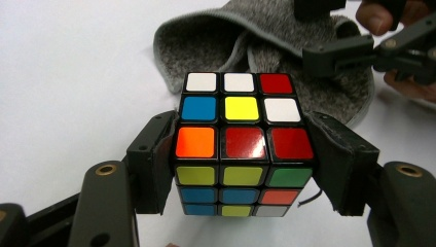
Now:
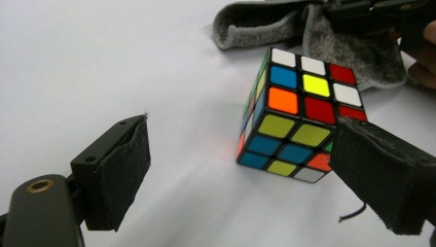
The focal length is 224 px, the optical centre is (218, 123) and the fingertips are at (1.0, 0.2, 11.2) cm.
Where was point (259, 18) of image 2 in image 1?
[209, 36]
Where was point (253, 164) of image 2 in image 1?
[203, 212]
